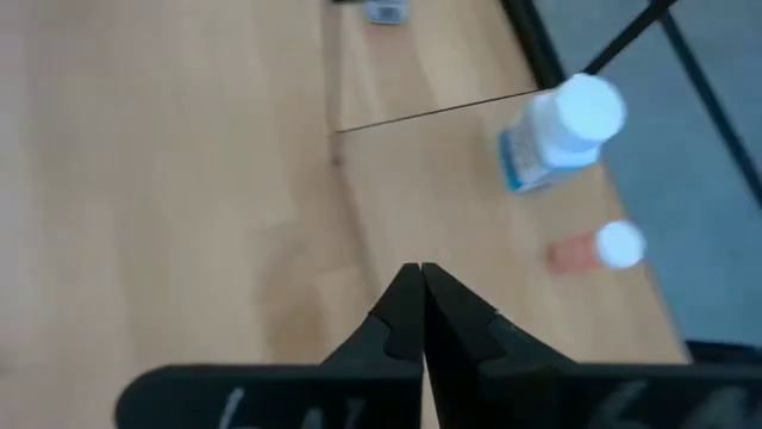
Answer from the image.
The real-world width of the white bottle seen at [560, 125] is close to 50mm.
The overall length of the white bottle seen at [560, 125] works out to 83mm.
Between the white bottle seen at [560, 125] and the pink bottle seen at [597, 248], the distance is 73mm.
